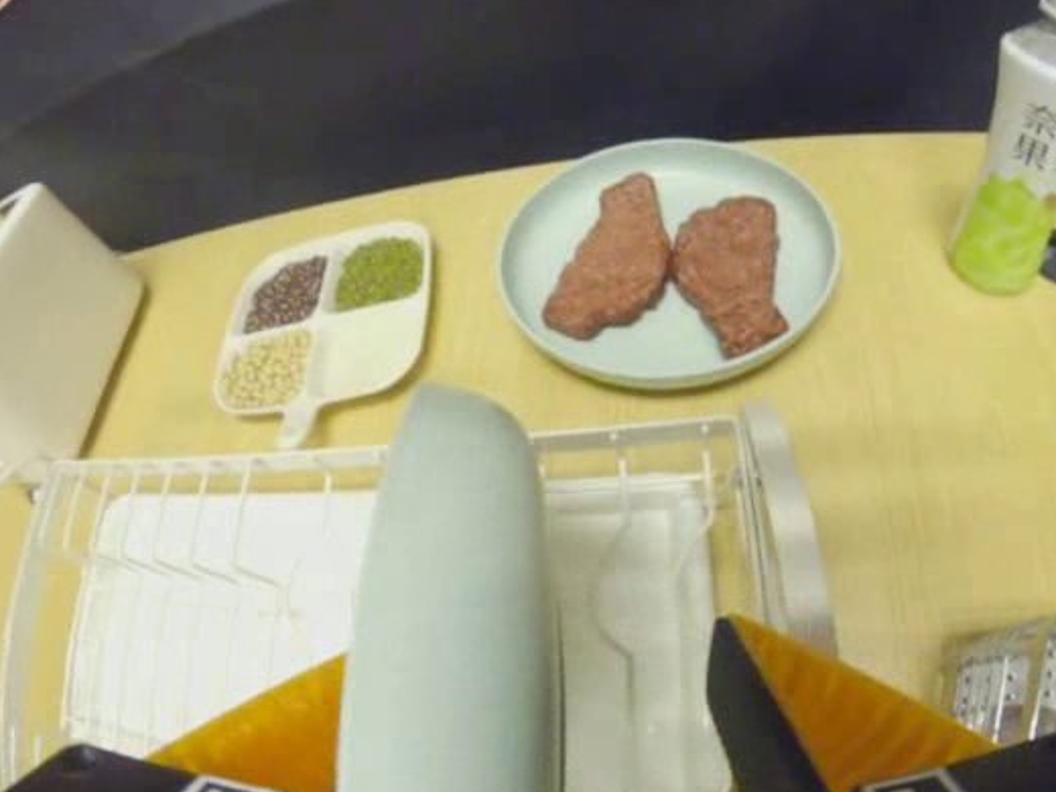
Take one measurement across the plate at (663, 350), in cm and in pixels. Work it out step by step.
True size ≈ 20.9 cm
Edges: (500, 264), (837, 264)
Apparent size = 837 - 500 = 337 px
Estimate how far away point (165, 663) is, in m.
0.276
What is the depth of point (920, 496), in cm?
27.9
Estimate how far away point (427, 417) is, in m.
0.119
